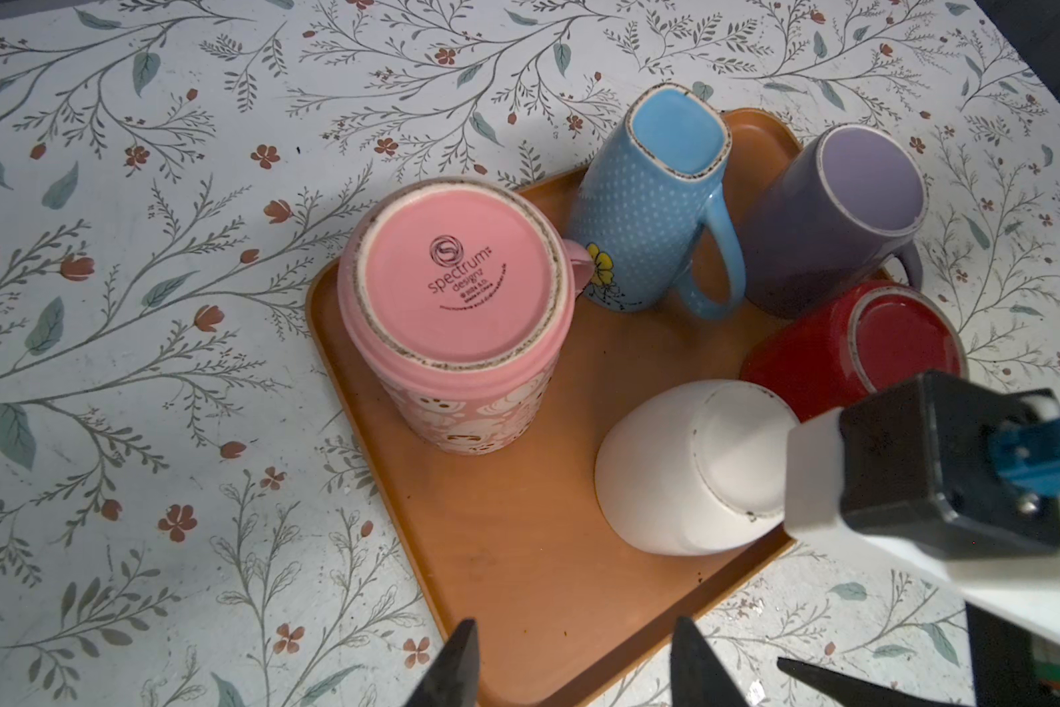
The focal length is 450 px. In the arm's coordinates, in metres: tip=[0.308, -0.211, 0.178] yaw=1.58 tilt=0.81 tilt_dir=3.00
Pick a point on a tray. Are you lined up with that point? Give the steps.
Tray: at (522, 561)
Where the gripper would land if lowered straight down: (522, 591)
Offset right in the image: about -0.001 m
Offset up in the image: about 0.014 m
Image right, in the arm's axes = (cos(yaw), sin(yaw)) = (cos(1.58), sin(1.58)) = (-0.009, 1.000)
Image up, in the arm's axes = (-sin(yaw), cos(yaw)) = (-1.000, -0.009)
Move = offset right * image right + offset up * image up = -0.001 * (-0.009, 1.000) + 0.014 * (-1.000, -0.009) = (-0.014, -0.001) m
New position = tip + move = (0.308, -0.211) + (-0.014, -0.001) = (0.294, -0.212) m
Length of the move = sqrt((-0.014)^2 + (-0.001)^2) = 0.014 m
Lined up (within 0.02 m)? 0.014 < 0.02, so yes
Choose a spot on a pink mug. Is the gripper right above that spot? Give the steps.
Pink mug: at (464, 278)
Where the gripper would land if lowered straight down: (522, 591)
Offset right in the image: about -0.032 m
Offset up in the image: about 0.108 m
Image right, in the arm's axes = (cos(yaw), sin(yaw)) = (cos(1.58), sin(1.58)) = (-0.009, 1.000)
Image up, in the arm's axes = (-sin(yaw), cos(yaw)) = (-1.000, -0.009)
Move = offset right * image right + offset up * image up = -0.032 * (-0.009, 1.000) + 0.108 * (-1.000, -0.009) = (-0.108, -0.033) m
New position = tip + move = (0.308, -0.211) + (-0.108, -0.033) = (0.200, -0.244) m
Length of the move = sqrt((-0.108)^2 + (-0.033)^2) = 0.113 m
Lined up (within 0.02 m)? 0.113 >= 0.02, so no
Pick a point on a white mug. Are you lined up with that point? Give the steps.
White mug: at (690, 461)
Where the gripper would land if lowered straight down: (522, 591)
Offset right in the image: about 0.061 m
Offset up in the image: about 0.051 m
Image right, in the arm's axes = (cos(yaw), sin(yaw)) = (cos(1.58), sin(1.58)) = (-0.009, 1.000)
Image up, in the arm's axes = (-sin(yaw), cos(yaw)) = (-1.000, -0.009)
Move = offset right * image right + offset up * image up = 0.061 * (-0.009, 1.000) + 0.051 * (-1.000, -0.009) = (-0.052, 0.061) m
New position = tip + move = (0.308, -0.211) + (-0.052, 0.061) = (0.256, -0.150) m
Length of the move = sqrt((-0.052)^2 + 0.061^2) = 0.080 m
Lined up (within 0.02 m)? 0.080 >= 0.02, so no
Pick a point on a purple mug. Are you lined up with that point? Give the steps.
Purple mug: at (837, 216)
Where the gripper would land if lowered straight down: (522, 591)
Offset right in the image: about 0.162 m
Offset up in the image: about 0.181 m
Image right, in the arm's axes = (cos(yaw), sin(yaw)) = (cos(1.58), sin(1.58)) = (-0.009, 1.000)
Image up, in the arm's axes = (-sin(yaw), cos(yaw)) = (-1.000, -0.009)
Move = offset right * image right + offset up * image up = 0.162 * (-0.009, 1.000) + 0.181 * (-1.000, -0.009) = (-0.182, 0.160) m
New position = tip + move = (0.308, -0.211) + (-0.182, 0.160) = (0.126, -0.051) m
Length of the move = sqrt((-0.182)^2 + 0.160^2) = 0.242 m
Lined up (within 0.02 m)? 0.242 >= 0.02, so no
